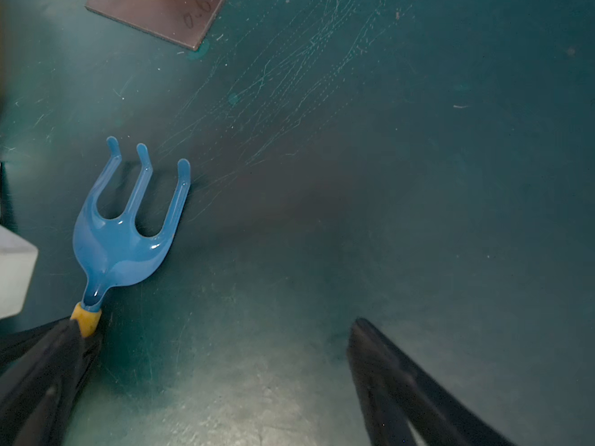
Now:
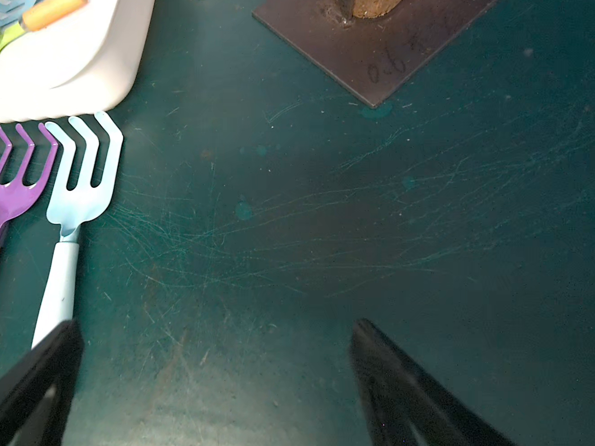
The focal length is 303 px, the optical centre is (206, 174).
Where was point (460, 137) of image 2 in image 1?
[262, 47]
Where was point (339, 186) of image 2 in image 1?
[183, 124]
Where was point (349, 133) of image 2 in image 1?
[182, 78]
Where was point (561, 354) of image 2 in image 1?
[358, 181]
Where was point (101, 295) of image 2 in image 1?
hidden
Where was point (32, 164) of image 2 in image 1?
out of view
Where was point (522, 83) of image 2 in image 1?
out of view
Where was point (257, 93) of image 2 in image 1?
[104, 74]
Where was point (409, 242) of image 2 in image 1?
[243, 146]
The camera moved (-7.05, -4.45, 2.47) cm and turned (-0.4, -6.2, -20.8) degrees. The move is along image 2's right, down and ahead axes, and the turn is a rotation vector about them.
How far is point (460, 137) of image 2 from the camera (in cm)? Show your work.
Same point in image 1: (262, 47)
Lens distortion: small, but non-square pixels can throw off triangulation
Depth ≈ 19.8 cm
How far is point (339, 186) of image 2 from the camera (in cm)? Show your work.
Same point in image 1: (183, 124)
Lens distortion: small
Without the rotation = (183, 124) rotated by (0.4, 6.2, 20.8) degrees = (235, 123)
Parallax in x = 235 - 339 = -104 px
Pixels from centre = 235 - 206 = 29 px
Depth = (focal length * move right - pixels from centre * move ahead) / parallax = (303 * (-7.05) - 29 * 2.47) / (-104) = (-2136.15 - 71.63) / (-104) = -2207.78 / (-104) = 21.2 cm
